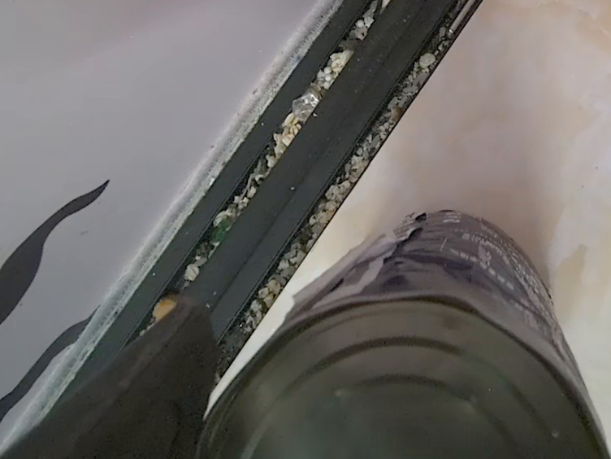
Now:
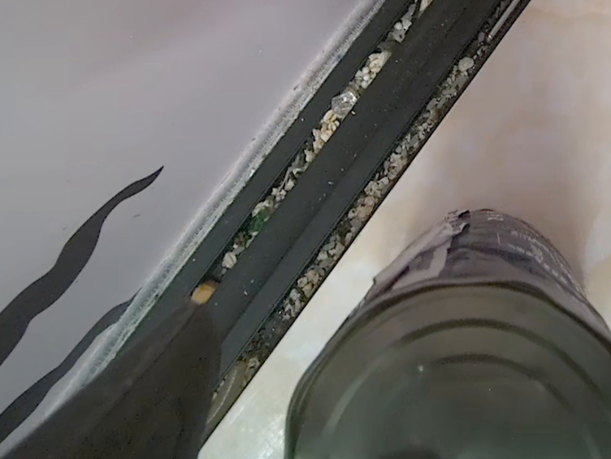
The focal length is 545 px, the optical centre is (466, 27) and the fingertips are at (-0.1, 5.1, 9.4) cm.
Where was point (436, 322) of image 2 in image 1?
[359, 342]
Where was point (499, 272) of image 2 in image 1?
[428, 284]
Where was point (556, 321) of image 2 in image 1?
[487, 336]
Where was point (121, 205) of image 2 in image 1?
[63, 223]
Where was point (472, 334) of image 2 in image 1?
[398, 353]
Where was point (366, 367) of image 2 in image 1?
[282, 394]
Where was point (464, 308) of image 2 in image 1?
[388, 325]
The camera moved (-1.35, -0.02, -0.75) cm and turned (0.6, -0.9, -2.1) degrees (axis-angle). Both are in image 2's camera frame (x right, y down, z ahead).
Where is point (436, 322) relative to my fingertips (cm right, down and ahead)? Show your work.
In image 1: (359, 342)
Lens distortion: small
Without the rotation = (359, 342) rotated by (-0.6, 0.9, 2.1) degrees = (356, 345)
Shift in x = 356 - 436 = -80 px
Pixels from centre = 356 - 466 = -110 px
Depth = (focal length * move right - pixels from centre * move ahead) / shift = (545 * (-1.35) - (-110) * (-0.75)) / (-80) = (-735.75 - 82.5) / (-80) = -818.25 / (-80) = 10.2 cm
Right of the camera ~ -0.6 cm
Down from the camera ~ 5.2 cm
From the fingertips = (right, down, depth) - fingertips = (-0.6, 5.2, 10.2) - (-0.1, 5.1, 9.4) = (-0.5, 0.1, 0.8) cm
Between the fingers? maybe
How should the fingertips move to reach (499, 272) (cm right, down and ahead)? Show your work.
In image 1: (428, 284)
Lens distortion: small
Without the rotation = (428, 284) rotated by (-0.6, 0.9, 2.1) degrees = (427, 289)
Shift in x = 427 - 499 = -72 px
Pixels from centre = 427 - 466 = -39 px
Depth = (focal length * move right - pixels from centre * move ahead) / shift = (545 * (-1.35) - (-39) * (-0.75)) / (-72) = (-735.75 - 29.25) / (-72) = -765 / (-72) = 10.6 cm
Right of the camera ~ 0.6 cm
Down from the camera ~ 4.5 cm
From the fingertips = (right, down, depth) - fingertips = (0.6, 4.5, 10.6) - (-0.1, 5.1, 9.4) = (0.7, -0.6, 1.2) cm
Between the fingers? maybe
